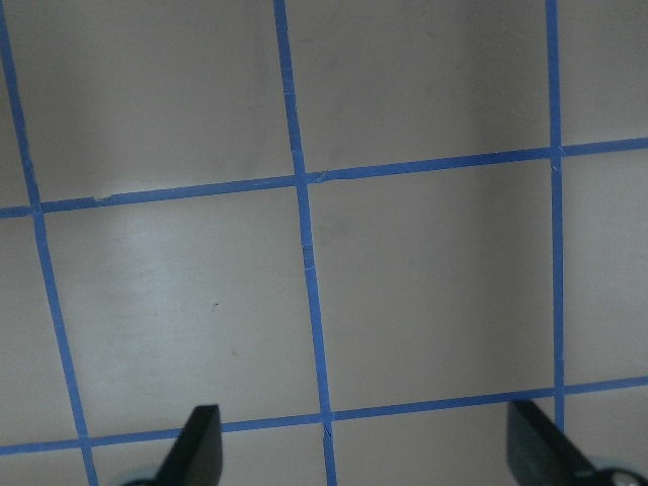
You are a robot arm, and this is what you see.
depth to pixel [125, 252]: 44.5 cm.
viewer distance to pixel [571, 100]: 43.1 cm.
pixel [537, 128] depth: 43.5 cm.
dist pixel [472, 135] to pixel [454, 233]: 9.2 cm.
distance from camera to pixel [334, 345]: 46.5 cm.
